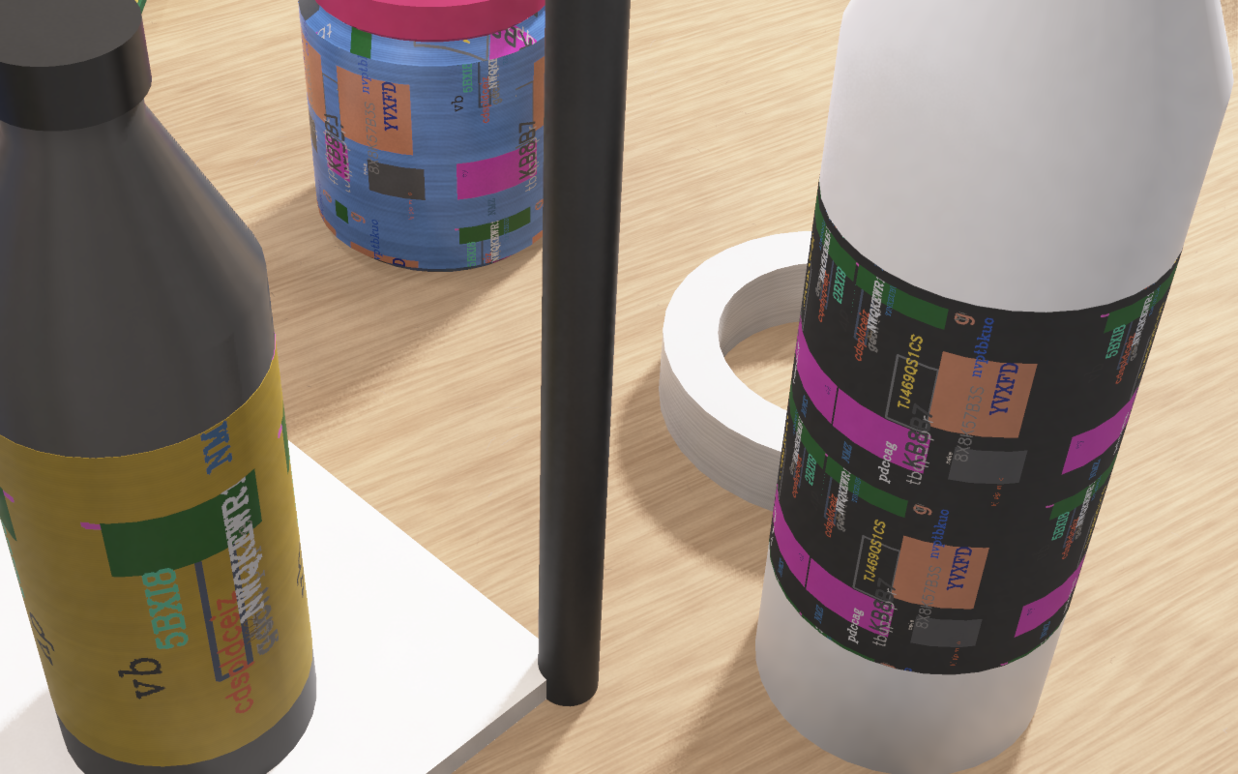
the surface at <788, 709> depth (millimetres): 445
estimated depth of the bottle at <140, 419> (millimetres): 332
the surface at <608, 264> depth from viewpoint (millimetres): 355
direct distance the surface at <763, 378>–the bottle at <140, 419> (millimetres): 254
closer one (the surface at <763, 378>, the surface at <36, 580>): surface at <36, 580>
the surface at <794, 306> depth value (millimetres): 563
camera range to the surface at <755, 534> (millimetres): 496
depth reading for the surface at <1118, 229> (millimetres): 326
